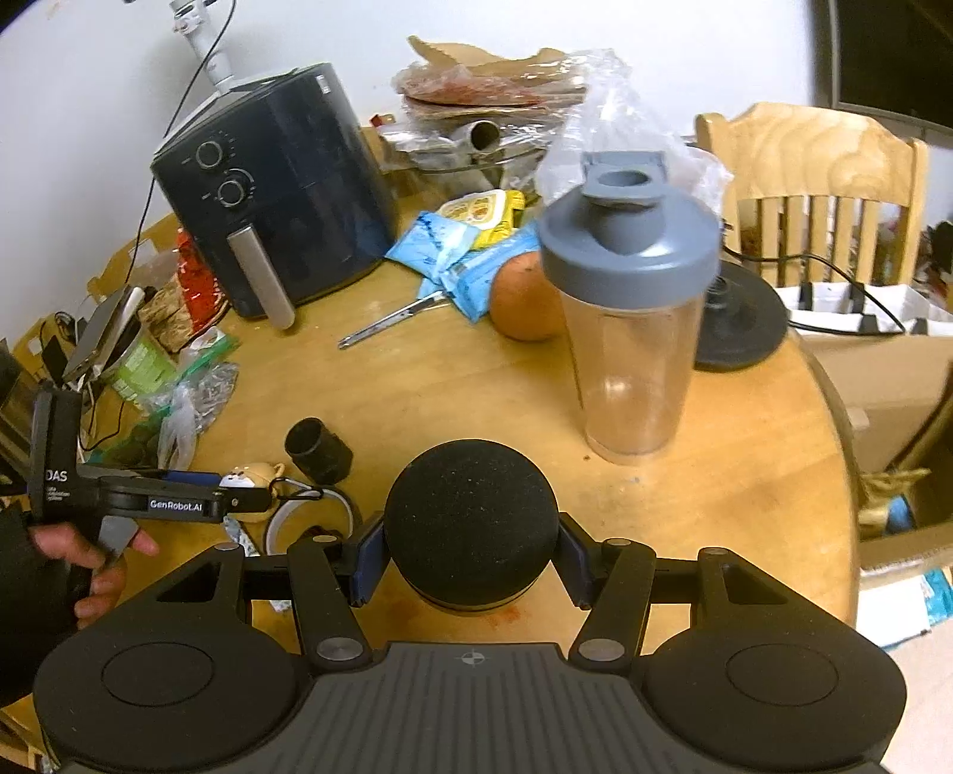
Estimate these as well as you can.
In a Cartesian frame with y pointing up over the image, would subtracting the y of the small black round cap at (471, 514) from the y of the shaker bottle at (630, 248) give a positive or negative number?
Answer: Positive
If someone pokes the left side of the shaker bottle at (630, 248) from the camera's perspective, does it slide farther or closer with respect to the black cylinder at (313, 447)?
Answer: Farther
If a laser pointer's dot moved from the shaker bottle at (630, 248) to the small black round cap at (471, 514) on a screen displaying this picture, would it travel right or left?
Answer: Left
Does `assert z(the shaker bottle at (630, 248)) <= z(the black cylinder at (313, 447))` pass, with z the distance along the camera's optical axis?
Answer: Yes
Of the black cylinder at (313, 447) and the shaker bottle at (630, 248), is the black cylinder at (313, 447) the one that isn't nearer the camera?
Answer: Yes
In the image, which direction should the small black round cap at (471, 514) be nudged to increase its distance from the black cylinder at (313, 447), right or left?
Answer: Right
